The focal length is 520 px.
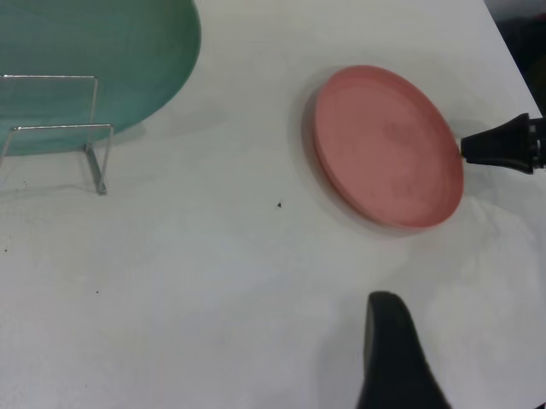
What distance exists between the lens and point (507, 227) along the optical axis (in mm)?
451

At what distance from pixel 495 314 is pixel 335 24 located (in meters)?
0.262

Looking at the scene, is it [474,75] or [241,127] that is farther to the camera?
[474,75]

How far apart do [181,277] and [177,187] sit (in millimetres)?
55

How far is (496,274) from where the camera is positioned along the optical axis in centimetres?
42.2

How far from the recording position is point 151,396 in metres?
0.266

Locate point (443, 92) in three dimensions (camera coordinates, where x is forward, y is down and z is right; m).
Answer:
(0.475, -0.107, 0.148)

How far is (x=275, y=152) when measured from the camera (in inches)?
13.94

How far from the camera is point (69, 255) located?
276 millimetres

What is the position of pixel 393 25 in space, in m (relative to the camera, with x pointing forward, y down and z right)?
(0.473, -0.167, 0.102)

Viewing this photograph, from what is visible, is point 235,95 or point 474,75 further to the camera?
point 474,75

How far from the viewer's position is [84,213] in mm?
286

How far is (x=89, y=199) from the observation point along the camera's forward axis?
0.290 m

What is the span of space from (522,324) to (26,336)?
348mm

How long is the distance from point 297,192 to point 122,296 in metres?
0.133

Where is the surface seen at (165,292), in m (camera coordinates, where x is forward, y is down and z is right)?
(0.288, 0.045, -0.062)

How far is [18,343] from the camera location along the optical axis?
0.827 ft

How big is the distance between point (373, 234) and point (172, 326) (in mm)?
158

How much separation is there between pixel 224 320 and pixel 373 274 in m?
0.113

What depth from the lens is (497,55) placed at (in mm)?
534
